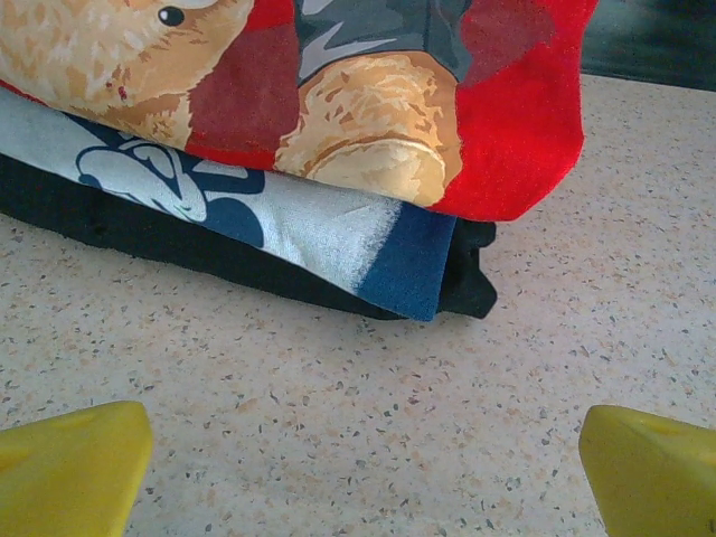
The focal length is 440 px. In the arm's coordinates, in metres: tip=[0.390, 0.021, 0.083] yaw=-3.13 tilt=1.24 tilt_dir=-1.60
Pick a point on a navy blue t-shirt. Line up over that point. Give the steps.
Navy blue t-shirt: at (392, 252)
Where the gripper would land: (340, 518)
Offset right in the image: about 0.011 m
Offset up in the image: about 0.072 m
Image right, in the arm's axes = (cos(yaw), sin(yaw)) = (cos(-3.13), sin(-3.13)) = (-1.000, -0.012)
Image up, in the arm's axes = (-sin(yaw), cos(yaw)) = (0.012, -1.000)
Move = offset right * image right + offset up * image up = 0.011 * (-1.000, -0.012) + 0.072 * (0.012, -1.000) = (-0.010, -0.072) m
Goal = tip + move = (0.390, 0.021) + (-0.010, -0.072) = (0.380, -0.051) m
Length of the move = sqrt((-0.010)^2 + (-0.072)^2) = 0.073 m
Lined up to begin with (within 0.02 m)? 0.073 >= 0.02, so no
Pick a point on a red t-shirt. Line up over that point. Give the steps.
Red t-shirt: at (492, 122)
Where the gripper would land: (340, 518)
Offset right in the image: about 0.036 m
Offset up in the image: about 0.088 m
Image right, in the arm's axes = (cos(yaw), sin(yaw)) = (cos(-3.13), sin(-3.13)) = (-1.000, -0.012)
Image up, in the arm's axes = (-sin(yaw), cos(yaw)) = (0.012, -1.000)
Move = offset right * image right + offset up * image up = 0.036 * (-1.000, -0.012) + 0.088 * (0.012, -1.000) = (-0.035, -0.088) m
Goal = tip + move = (0.390, 0.021) + (-0.035, -0.088) = (0.355, -0.067) m
Length of the move = sqrt((-0.035)^2 + (-0.088)^2) = 0.095 m
Lined up to begin with (within 0.02 m)? 0.095 >= 0.02, so no
